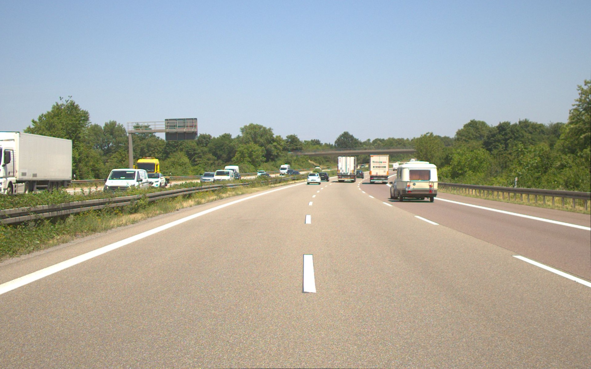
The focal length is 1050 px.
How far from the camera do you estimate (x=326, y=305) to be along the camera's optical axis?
12.1 m

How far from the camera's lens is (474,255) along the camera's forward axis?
64.1 ft

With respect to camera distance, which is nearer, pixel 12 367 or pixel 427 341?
pixel 12 367

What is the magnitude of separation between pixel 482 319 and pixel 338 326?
1.63 meters

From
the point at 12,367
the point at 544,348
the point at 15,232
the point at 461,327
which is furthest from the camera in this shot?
the point at 15,232

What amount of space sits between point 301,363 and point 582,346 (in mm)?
2655

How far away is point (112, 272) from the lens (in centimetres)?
1576

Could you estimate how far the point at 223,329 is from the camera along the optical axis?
10154mm

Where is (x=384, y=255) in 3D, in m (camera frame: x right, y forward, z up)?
(1.66, 19.34, -1.37)

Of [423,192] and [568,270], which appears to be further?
[423,192]

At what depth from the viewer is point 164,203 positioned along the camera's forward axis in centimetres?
4274

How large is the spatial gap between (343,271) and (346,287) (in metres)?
2.28

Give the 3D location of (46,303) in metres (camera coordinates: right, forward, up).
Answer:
(-2.87, 12.25, -1.41)

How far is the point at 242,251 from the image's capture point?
65.2ft

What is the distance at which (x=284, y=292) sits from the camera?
13.3m

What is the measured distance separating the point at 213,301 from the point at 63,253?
8016 millimetres

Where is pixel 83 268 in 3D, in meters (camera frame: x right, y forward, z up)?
(-3.27, 16.45, -1.37)

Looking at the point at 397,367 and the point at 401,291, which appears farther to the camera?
the point at 401,291

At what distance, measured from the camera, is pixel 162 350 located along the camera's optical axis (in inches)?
351

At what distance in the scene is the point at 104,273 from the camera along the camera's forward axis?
51.2 ft

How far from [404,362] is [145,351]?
7.16 feet

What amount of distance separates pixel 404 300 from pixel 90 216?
18.3m

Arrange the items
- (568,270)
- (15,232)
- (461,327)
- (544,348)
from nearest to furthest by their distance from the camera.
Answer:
(544,348), (461,327), (568,270), (15,232)
